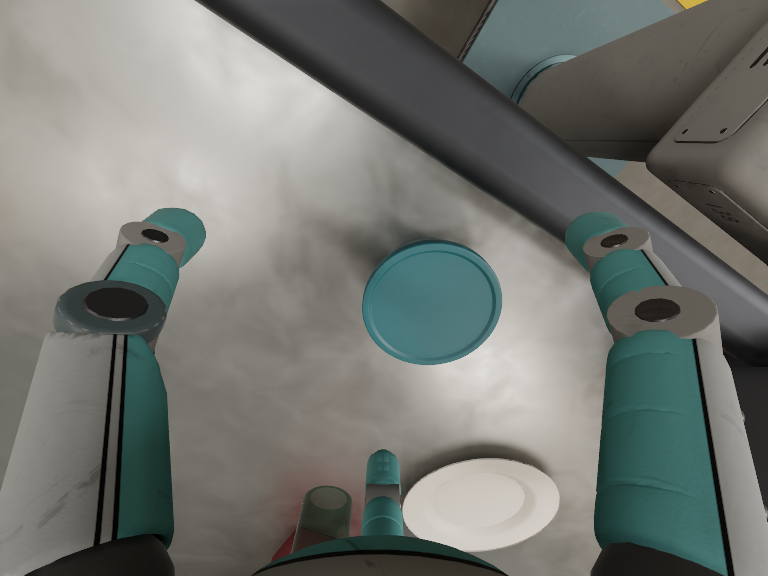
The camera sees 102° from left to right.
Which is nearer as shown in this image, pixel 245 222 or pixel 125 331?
pixel 125 331

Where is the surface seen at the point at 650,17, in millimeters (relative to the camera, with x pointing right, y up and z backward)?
(535, 543, -623)

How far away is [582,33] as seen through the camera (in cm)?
63.5

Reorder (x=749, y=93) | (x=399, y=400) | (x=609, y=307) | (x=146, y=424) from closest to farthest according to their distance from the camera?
(x=146, y=424) < (x=609, y=307) < (x=749, y=93) < (x=399, y=400)

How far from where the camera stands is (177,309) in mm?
290

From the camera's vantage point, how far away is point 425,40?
16.5cm

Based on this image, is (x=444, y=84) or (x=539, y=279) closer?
(x=444, y=84)

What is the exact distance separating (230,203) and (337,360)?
0.174 metres

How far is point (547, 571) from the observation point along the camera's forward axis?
496 mm

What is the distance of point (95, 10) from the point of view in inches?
7.70

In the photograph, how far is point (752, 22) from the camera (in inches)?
9.82

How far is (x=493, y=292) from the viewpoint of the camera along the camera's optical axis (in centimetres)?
22.5

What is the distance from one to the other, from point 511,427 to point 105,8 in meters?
0.491

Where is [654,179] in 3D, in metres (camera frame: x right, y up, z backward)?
(0.907, 0.364, -1.039)

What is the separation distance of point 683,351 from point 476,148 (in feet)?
0.493

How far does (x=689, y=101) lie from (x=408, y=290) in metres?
0.338

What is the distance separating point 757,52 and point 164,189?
1.389 feet

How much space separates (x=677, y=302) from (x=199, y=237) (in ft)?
0.545

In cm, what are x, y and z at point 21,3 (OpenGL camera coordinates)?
(-22.7, 17.8, -19.4)

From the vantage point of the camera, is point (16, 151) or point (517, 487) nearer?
point (16, 151)

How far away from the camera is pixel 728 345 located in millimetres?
249

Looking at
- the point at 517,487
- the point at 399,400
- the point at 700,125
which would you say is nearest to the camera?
the point at 700,125

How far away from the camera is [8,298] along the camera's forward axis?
28.6 centimetres
